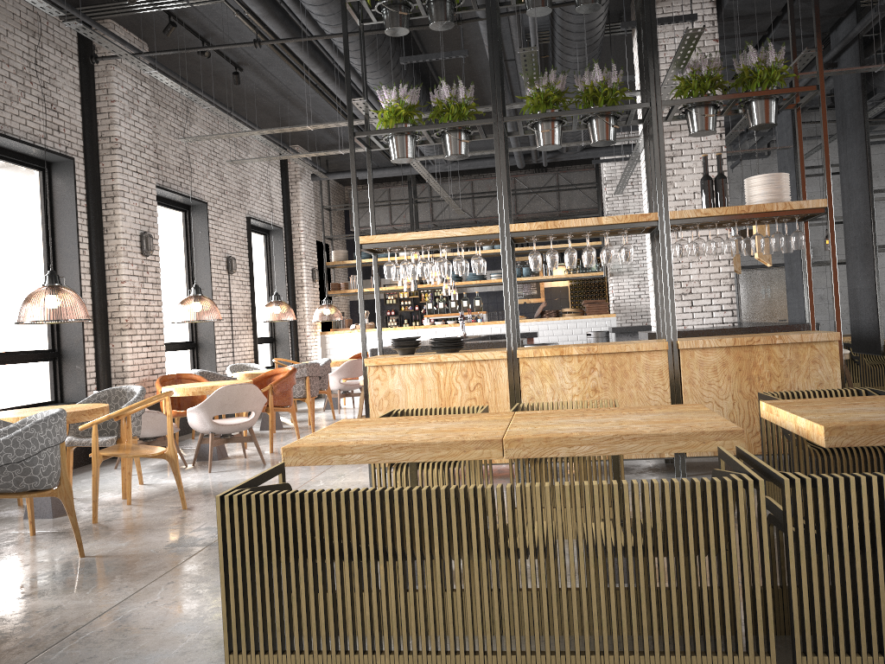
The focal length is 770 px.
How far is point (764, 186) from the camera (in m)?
6.04
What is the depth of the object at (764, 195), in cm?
606.4
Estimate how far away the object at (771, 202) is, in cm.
606.2
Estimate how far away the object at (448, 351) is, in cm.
638.1
